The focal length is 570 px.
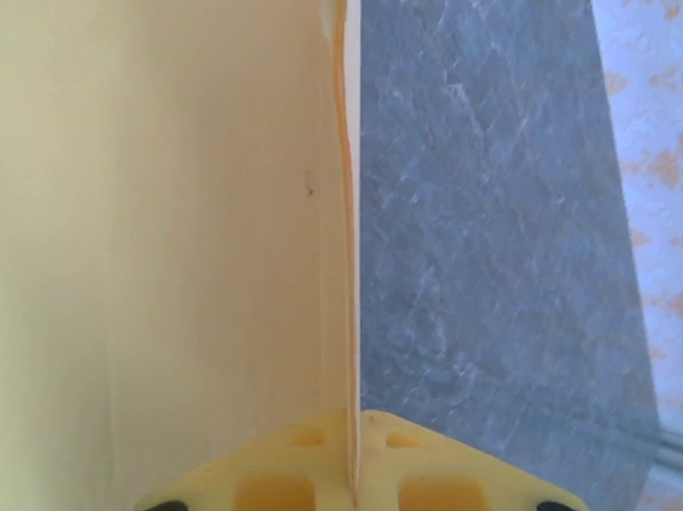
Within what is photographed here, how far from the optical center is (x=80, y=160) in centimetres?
13.9

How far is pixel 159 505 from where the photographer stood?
65 millimetres

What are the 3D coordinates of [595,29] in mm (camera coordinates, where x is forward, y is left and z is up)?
(349, -162, 144)

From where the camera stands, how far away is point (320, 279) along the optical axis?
188 millimetres

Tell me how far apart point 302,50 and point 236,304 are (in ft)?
0.27

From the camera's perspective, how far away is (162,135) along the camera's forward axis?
152 millimetres

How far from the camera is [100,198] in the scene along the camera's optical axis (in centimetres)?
14.4

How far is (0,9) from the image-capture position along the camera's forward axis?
0.396 ft

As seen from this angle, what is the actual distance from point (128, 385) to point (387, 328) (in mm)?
118

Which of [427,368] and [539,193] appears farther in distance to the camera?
[539,193]

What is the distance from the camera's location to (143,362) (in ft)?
0.52

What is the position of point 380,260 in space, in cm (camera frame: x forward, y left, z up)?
(23.7, -1.6, -0.2)

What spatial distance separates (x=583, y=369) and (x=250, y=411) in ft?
1.00

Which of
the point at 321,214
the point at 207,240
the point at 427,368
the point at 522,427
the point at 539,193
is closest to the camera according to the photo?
the point at 207,240

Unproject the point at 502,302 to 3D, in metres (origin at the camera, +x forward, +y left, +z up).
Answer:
(0.311, -0.088, -0.026)

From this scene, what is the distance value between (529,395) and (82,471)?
272mm

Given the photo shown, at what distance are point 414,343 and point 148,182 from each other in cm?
15.0

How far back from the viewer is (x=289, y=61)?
6.81 inches

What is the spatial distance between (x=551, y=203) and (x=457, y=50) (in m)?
0.13

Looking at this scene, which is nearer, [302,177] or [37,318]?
[37,318]

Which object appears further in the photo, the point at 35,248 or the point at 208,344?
the point at 208,344

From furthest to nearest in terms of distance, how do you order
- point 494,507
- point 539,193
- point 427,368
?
point 539,193
point 427,368
point 494,507

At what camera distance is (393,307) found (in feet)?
0.81
